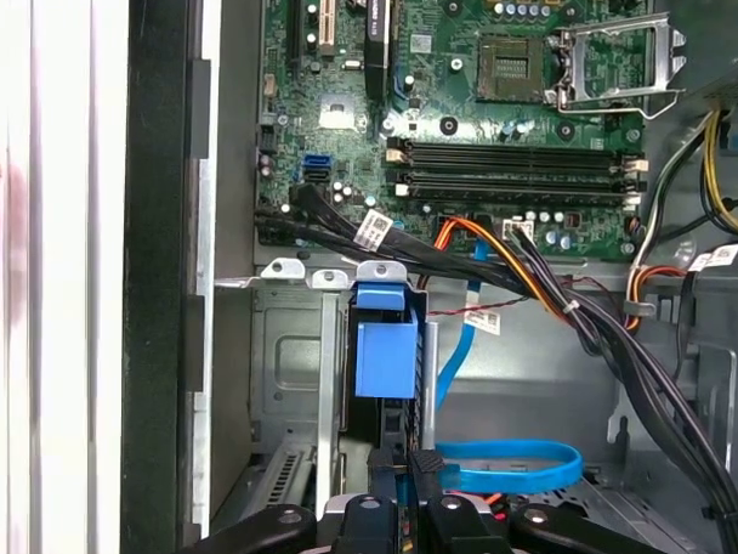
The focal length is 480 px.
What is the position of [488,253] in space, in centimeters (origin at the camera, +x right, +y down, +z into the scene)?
(6.8, -1.3, 27.4)

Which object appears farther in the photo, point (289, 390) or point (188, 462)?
point (289, 390)

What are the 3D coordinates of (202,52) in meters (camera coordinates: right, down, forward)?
(-0.054, -0.073, 0.158)

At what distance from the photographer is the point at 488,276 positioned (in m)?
0.26

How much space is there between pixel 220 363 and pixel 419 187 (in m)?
0.15

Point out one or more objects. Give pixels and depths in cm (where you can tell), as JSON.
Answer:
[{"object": "blue cable", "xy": [520, 481]}, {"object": "drive cage", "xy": [304, 391], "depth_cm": 32.3}]

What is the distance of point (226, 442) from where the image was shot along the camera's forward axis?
24.9cm

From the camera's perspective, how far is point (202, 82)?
15.7cm

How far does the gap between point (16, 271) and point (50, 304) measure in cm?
3.2

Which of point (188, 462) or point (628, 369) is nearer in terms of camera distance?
point (188, 462)

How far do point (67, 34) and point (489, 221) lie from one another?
12.14 inches

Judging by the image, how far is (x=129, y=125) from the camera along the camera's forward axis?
0.15m

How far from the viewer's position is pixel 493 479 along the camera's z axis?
15.9cm

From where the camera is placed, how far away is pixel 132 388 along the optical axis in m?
0.15

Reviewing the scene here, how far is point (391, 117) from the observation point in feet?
1.01

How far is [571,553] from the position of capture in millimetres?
98

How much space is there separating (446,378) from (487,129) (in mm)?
161
